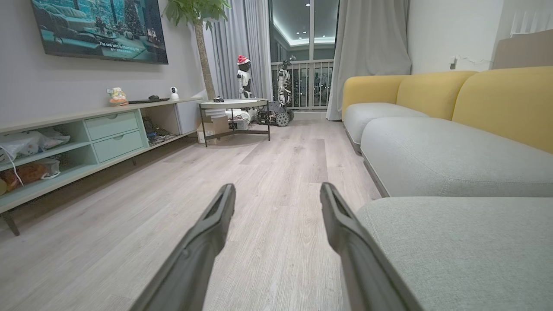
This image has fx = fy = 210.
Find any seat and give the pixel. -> x=466, y=242
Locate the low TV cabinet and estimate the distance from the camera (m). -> x=86, y=143, 1.35 metres
